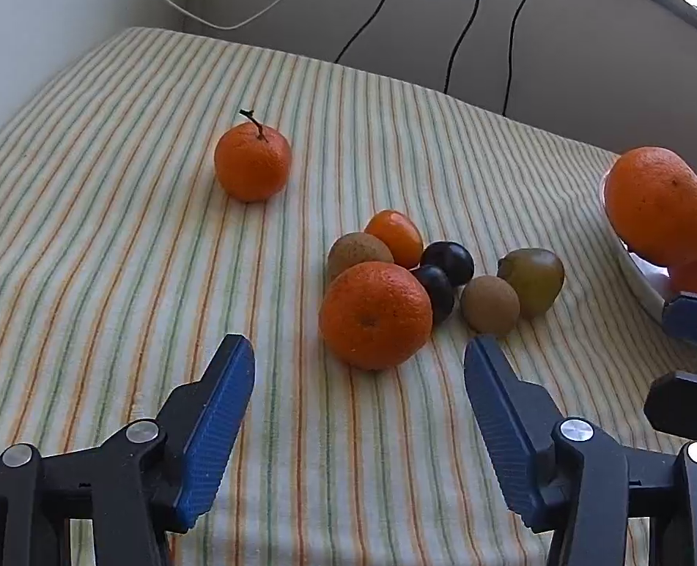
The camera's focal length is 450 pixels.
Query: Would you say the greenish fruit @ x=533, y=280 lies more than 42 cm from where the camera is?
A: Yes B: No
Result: B: No
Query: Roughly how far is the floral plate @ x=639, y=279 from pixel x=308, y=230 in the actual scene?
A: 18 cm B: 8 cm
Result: A: 18 cm
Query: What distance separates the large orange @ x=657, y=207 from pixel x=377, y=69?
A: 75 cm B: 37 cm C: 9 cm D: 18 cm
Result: B: 37 cm
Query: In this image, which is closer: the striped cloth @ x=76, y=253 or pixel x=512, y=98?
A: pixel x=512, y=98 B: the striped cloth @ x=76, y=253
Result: B: the striped cloth @ x=76, y=253
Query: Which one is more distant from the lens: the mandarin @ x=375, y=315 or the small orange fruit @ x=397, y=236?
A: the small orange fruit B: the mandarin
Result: A: the small orange fruit
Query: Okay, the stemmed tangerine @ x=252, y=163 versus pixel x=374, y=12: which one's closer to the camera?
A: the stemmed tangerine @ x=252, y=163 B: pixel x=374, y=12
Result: A: the stemmed tangerine @ x=252, y=163
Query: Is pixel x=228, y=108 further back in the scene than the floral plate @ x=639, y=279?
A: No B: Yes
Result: B: Yes
